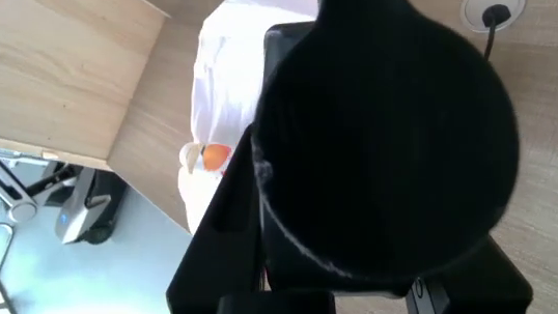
### Distance between the spot at pixel column 520, row 245 and the bag at column 233, row 85 please
14.9 in

### Is it the spot at pixel column 71, row 110 or the bag at column 233, row 85 that's closer to the camera?
The bag at column 233, row 85

### What's the camera's distance to the spot at pixel column 140, row 154?
24.5 in

### distance camera the spot at pixel column 165, row 226
64.5 in

### camera to the spot at pixel column 214, row 39 distance pls
16.9 in

